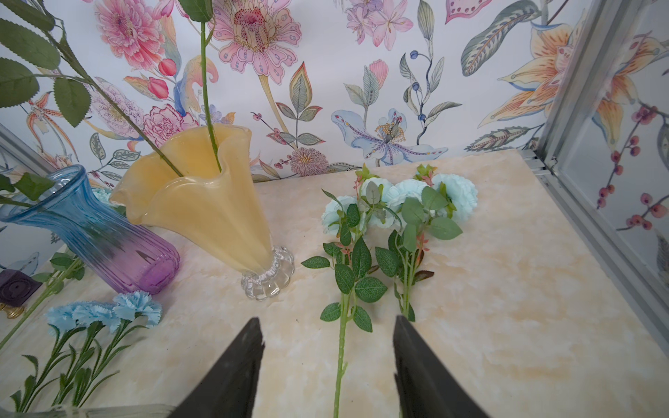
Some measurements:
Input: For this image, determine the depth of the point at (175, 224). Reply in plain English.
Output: Close to 222 mm.
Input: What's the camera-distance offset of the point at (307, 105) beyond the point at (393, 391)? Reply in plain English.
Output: It's 192 mm deeper.
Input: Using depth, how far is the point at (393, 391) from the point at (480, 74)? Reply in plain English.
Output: About 442 mm apart.
